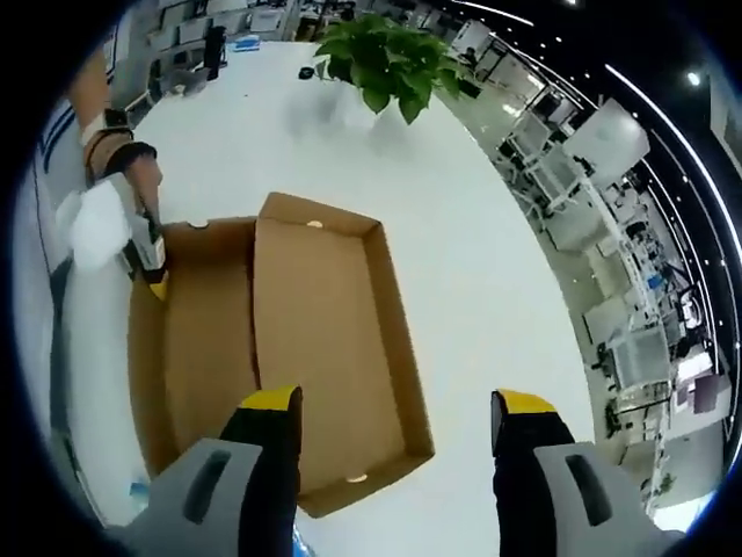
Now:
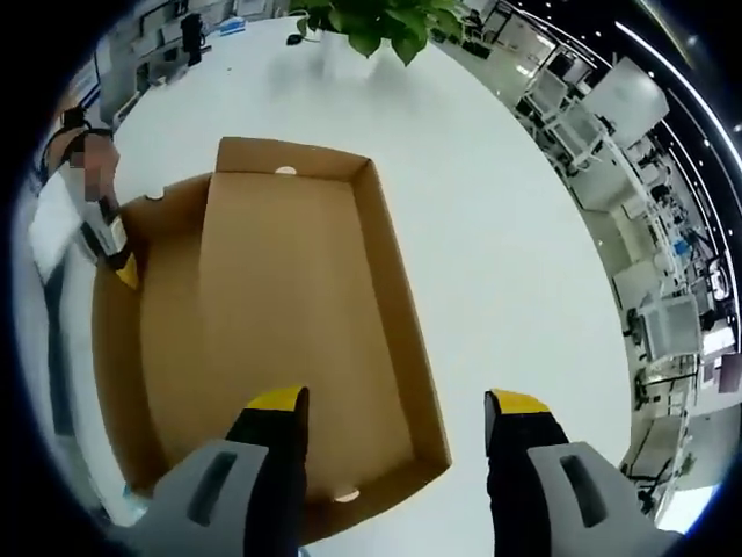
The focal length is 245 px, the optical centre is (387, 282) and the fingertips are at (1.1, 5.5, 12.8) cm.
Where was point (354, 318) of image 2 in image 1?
[364, 345]
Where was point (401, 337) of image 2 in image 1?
[398, 359]
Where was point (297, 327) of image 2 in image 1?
[325, 349]
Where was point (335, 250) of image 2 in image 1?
[351, 292]
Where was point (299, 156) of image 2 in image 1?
[326, 214]
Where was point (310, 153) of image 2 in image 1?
[334, 214]
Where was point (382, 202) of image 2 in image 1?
[388, 258]
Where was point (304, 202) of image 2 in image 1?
[328, 252]
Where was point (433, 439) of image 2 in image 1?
[420, 432]
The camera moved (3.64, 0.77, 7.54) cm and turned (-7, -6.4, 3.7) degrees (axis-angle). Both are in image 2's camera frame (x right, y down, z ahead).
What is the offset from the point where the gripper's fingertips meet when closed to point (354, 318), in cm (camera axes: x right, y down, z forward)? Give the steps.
In image 1: (364, 345)
Lens distortion: small
With the camera's turn undone = (364, 345) rotated by (7, 6.4, -3.7) degrees = (395, 314)
Shift in x = 395 − 354 = 41 px
Pixels from centre = 395 − 387 = 8 px
Depth = (focal length × move right − pixels from centre × move ahead) ÷ shift = (245 × 3.64 − 8 × 7.54) ÷ 41 = (891.8 − 60.32) ÷ 41 = 831.48 ÷ 41 = 20.3 cm
Right of the camera = (x − centre x) × depth ÷ focal length = (354 − 387) × 20.3 ÷ 245 = -2.7 cm
Down from the camera = (y − centre y) × depth ÷ focal length = (318 − 282) × 20.3 ÷ 245 = 3.0 cm
From the fingertips = (right, down, depth) − fingertips = (-2.7, 3.0, 20.3) − (1.1, 5.5, 12.8) = (-3.8, -2.5, 7.5) cm
If I closed now, would that point be between the fingertips? no
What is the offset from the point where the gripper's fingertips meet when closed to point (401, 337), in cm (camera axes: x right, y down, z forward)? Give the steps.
In image 1: (398, 359)
Lens distortion: small
With the camera's turn undone = (398, 359) rotated by (7, 6.4, -3.7) degrees = (429, 326)
Shift in x = 429 − 401 = 28 px
Pixels from centre = 429 − 387 = 42 px
Depth = (focal length × move right − pixels from centre × move ahead) ÷ shift = (245 × 3.64 − 42 × 7.54) ÷ 28 = (891.8 − 316.68) ÷ 28 = 575.12 ÷ 28 = 20.5 cm
Right of the camera = (x − centre x) × depth ÷ focal length = (401 − 387) × 20.5 ÷ 245 = 1.2 cm
Down from the camera = (y − centre y) × depth ÷ focal length = (337 − 282) × 20.5 ÷ 245 = 4.6 cm
From the fingertips = (right, down, depth) − fingertips = (1.2, 4.6, 20.5) − (1.1, 5.5, 12.8) = (0.1, -0.9, 7.7) cm
If I closed now, would that point be between the fingertips? no
